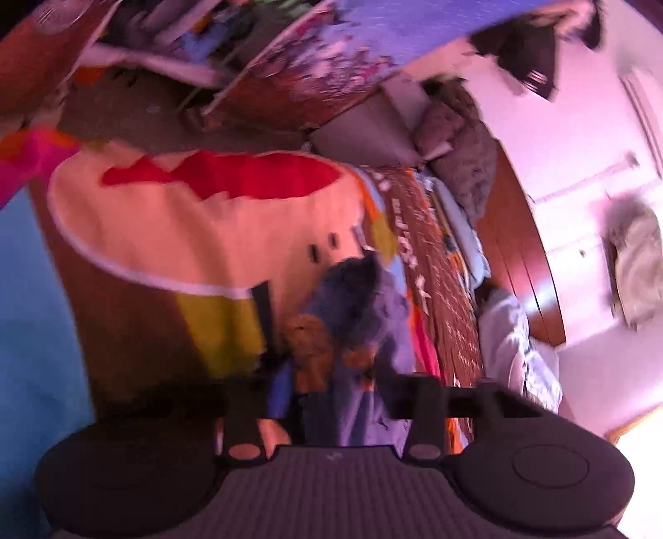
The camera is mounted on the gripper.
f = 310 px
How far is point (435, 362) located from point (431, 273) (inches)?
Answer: About 10.7in, straight-line.
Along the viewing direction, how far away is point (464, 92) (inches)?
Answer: Depth: 49.5in.
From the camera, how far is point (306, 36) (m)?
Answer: It's 0.532m away.
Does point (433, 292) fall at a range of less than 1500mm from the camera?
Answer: yes
